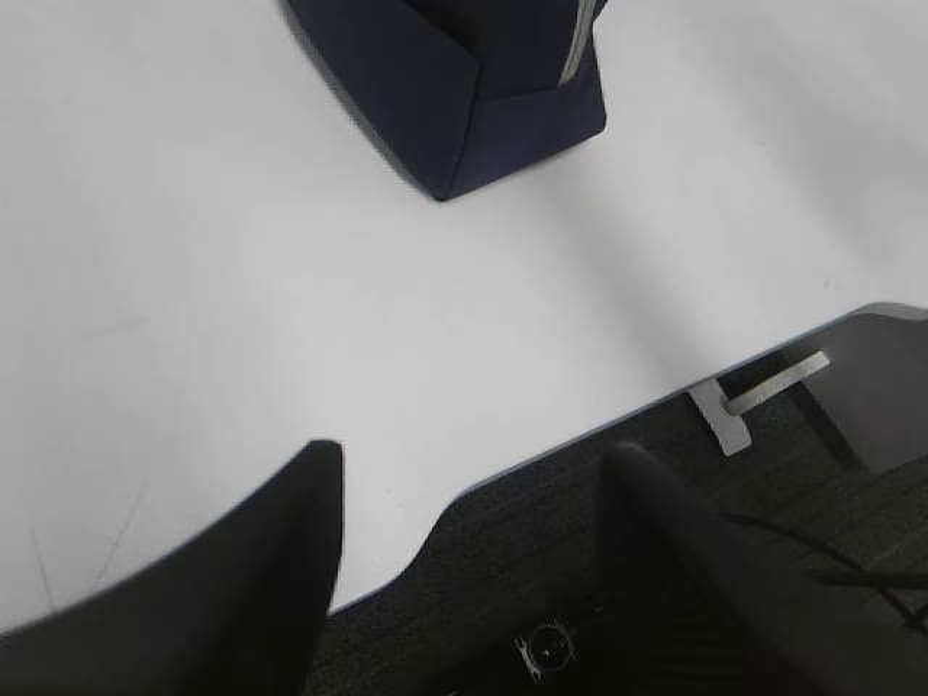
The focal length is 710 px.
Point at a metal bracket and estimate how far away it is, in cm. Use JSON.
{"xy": [740, 408], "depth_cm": 126.4}
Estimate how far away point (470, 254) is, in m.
0.45
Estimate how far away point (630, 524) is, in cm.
10.1
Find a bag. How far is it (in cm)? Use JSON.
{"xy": [451, 74], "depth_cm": 38.3}
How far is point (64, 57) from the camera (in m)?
0.47
